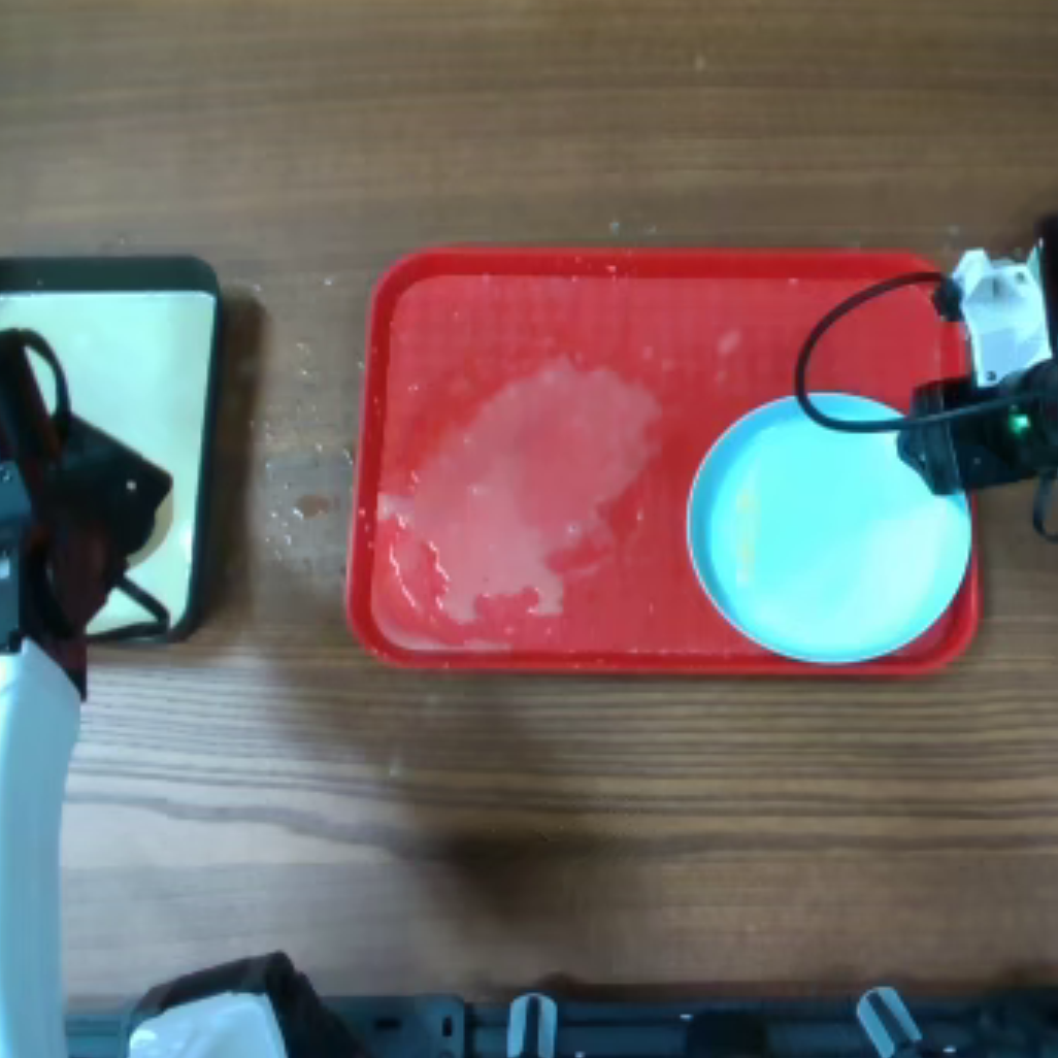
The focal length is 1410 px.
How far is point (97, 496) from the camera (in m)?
0.68
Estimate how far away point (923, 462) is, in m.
0.87
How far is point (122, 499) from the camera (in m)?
0.69
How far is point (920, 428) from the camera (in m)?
0.87
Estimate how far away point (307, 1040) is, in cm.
70.2
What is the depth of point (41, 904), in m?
0.47
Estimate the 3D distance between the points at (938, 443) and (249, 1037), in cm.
48.4
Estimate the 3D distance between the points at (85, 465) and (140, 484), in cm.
2.7
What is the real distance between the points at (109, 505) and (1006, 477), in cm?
48.4
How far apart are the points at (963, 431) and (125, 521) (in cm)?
45.3
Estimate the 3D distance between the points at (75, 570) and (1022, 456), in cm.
50.0
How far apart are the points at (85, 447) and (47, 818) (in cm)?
24.5
